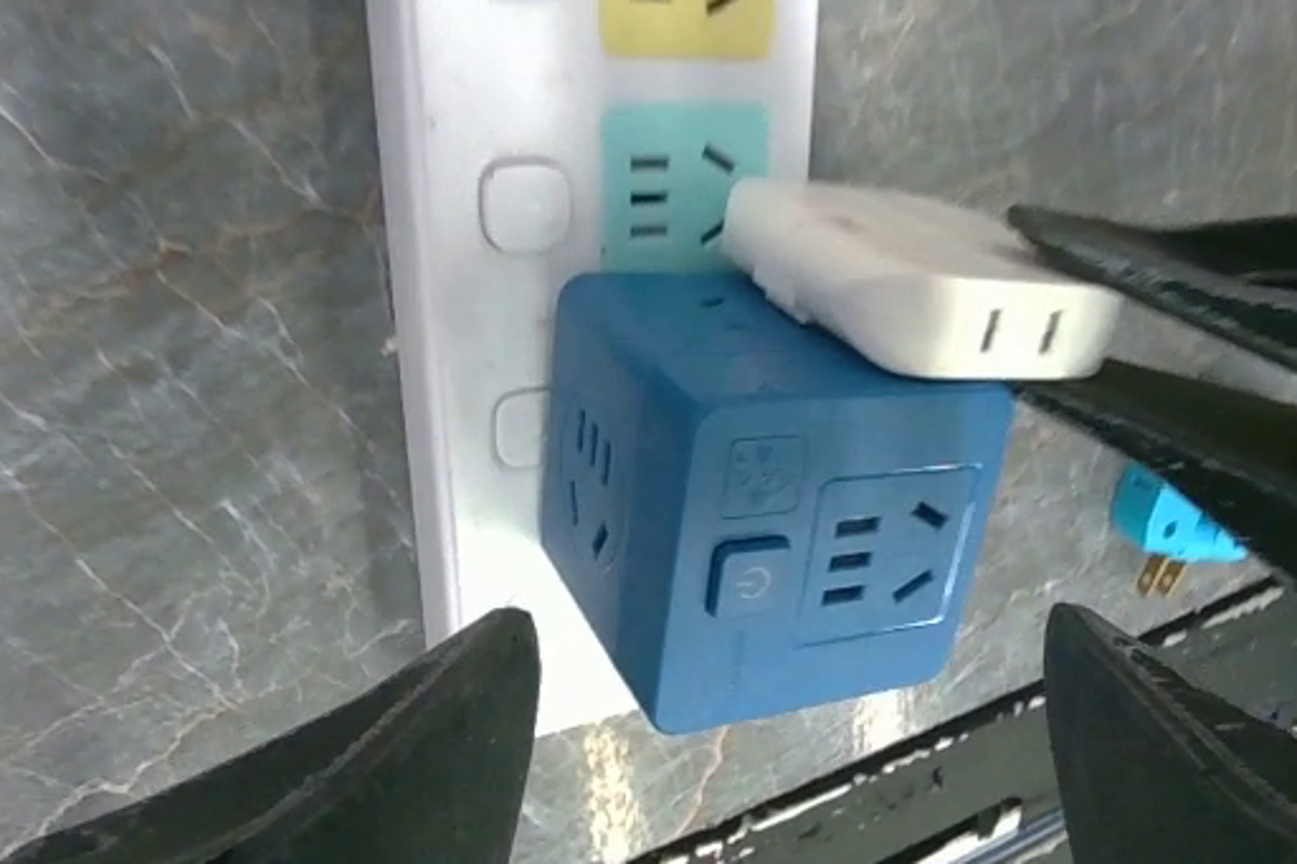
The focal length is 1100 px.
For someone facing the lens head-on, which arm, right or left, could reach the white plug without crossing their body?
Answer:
Left.
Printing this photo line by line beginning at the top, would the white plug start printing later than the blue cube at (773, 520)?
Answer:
No.
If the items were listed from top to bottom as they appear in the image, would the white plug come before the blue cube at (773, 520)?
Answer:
Yes.
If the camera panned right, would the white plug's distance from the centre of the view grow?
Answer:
No.
